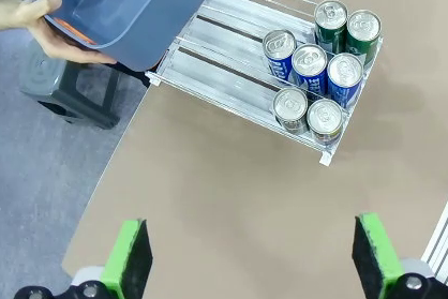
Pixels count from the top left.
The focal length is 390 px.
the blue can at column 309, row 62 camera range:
0.551 meters
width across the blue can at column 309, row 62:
0.046 meters
